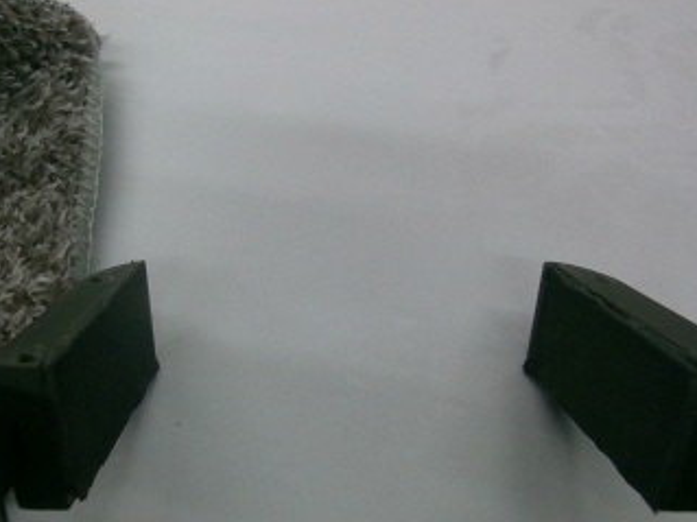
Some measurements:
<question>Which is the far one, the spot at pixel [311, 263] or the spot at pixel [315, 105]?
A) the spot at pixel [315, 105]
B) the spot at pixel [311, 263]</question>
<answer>A) the spot at pixel [315, 105]</answer>
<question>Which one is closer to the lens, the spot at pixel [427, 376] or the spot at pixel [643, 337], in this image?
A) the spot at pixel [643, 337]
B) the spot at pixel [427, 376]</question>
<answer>A) the spot at pixel [643, 337]</answer>
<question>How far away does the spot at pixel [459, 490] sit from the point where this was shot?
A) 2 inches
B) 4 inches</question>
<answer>B) 4 inches</answer>
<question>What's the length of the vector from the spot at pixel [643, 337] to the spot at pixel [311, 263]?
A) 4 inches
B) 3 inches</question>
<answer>B) 3 inches</answer>
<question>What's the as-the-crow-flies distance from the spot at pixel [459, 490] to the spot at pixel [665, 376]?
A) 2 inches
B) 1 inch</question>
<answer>A) 2 inches</answer>
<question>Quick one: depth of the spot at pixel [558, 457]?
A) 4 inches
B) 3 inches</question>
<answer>A) 4 inches</answer>
